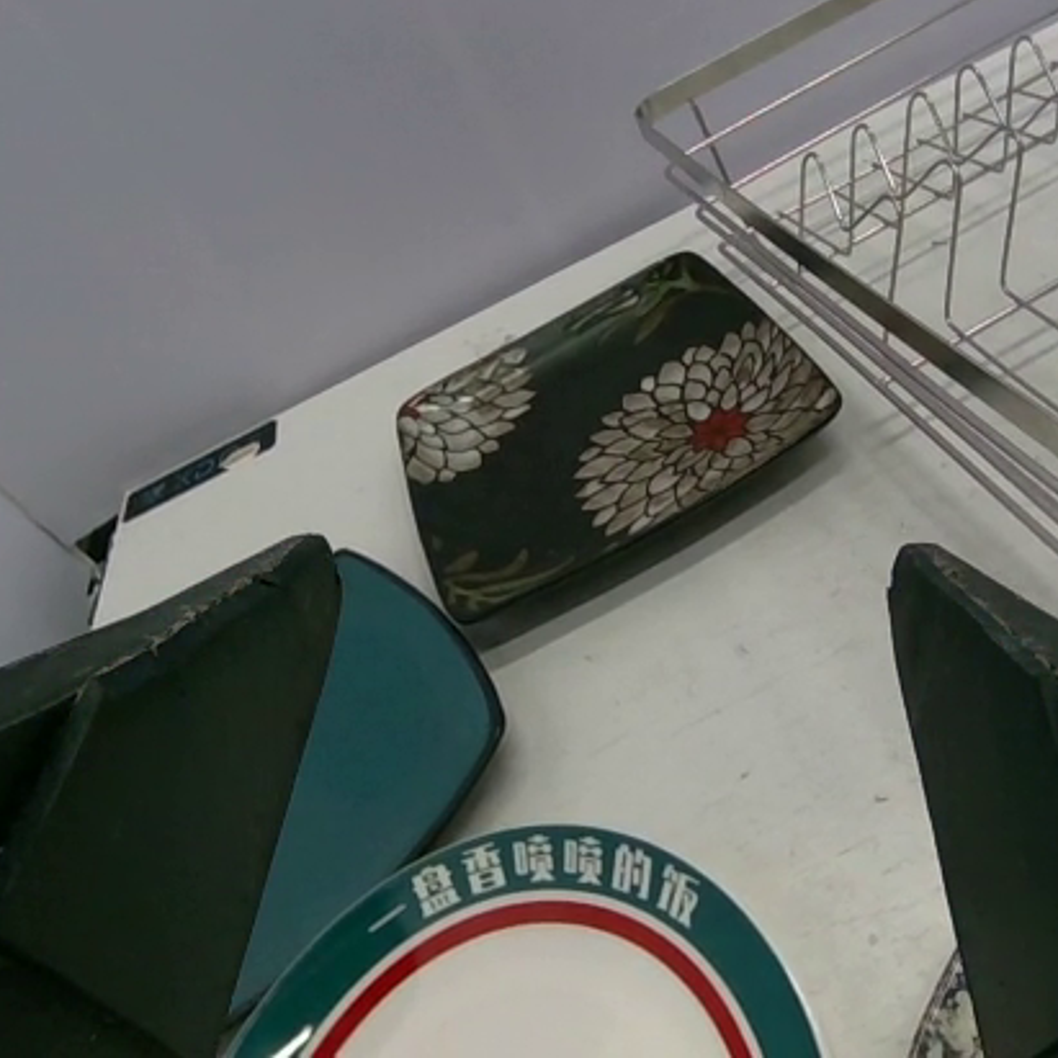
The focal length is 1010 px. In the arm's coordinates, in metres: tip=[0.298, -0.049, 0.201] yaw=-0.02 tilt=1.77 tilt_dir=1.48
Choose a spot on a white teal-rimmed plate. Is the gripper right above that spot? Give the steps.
White teal-rimmed plate: at (536, 940)
Where the gripper would land: below the picture
Error right in the picture ~ -0.103 m
Error up in the picture ~ 0.043 m
Picture right, in the arm's axes = (cos(yaw), sin(yaw)) = (cos(-0.02), sin(-0.02)) = (1.000, -0.020)
Picture up, in the arm's axes = (-sin(yaw), cos(yaw)) = (0.020, 1.000)
Move = error right * picture right + error up * picture up = -0.103 * (1.000, -0.020) + 0.043 * (0.020, 1.000) = (-0.102, 0.045) m
Goal = tip + move = (0.298, -0.049) + (-0.102, 0.045) = (0.196, -0.004) m
Distance to move = sqrt((-0.102)**2 + 0.045**2) = 0.111 m
Lined up (within 0.02 m)? 0.111 >= 0.02, so no
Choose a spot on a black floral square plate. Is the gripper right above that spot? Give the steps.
Black floral square plate: at (616, 420)
Where the gripper would land: below the picture
Error right in the picture ~ -0.082 m
Error up in the picture ~ 0.296 m
Picture right, in the arm's axes = (cos(yaw), sin(yaw)) = (cos(-0.02), sin(-0.02)) = (1.000, -0.020)
Picture up, in the arm's axes = (-sin(yaw), cos(yaw)) = (0.020, 1.000)
Move = error right * picture right + error up * picture up = -0.082 * (1.000, -0.020) + 0.296 * (0.020, 1.000) = (-0.076, 0.298) m
Goal = tip + move = (0.298, -0.049) + (-0.076, 0.298) = (0.222, 0.249) m
Distance to move = sqrt((-0.076)**2 + 0.298**2) = 0.308 m
Lined up (within 0.02 m)? 0.308 >= 0.02, so no
